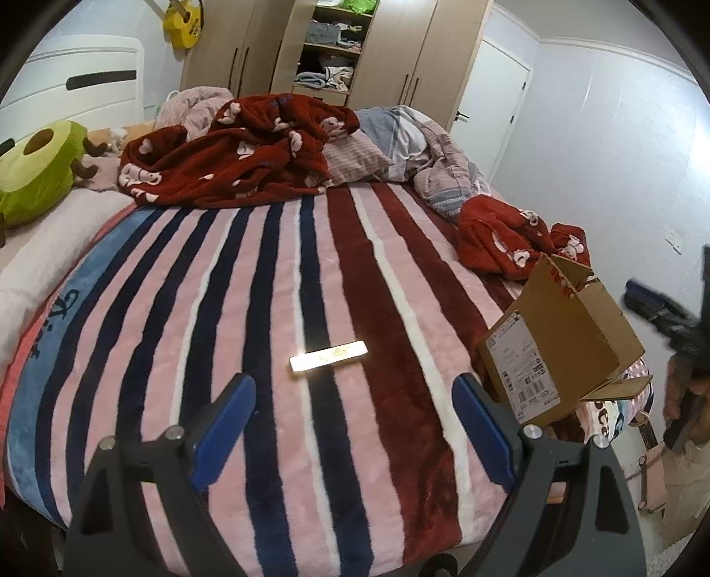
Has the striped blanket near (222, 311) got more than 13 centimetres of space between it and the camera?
Yes.

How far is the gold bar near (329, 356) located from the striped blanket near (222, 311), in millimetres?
154 millimetres.

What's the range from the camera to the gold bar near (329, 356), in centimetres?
29.6 centimetres.

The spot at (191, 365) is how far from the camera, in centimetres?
25.7 centimetres.

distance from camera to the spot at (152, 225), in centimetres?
42.4 centimetres.

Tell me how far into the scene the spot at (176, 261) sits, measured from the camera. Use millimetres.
370 millimetres.

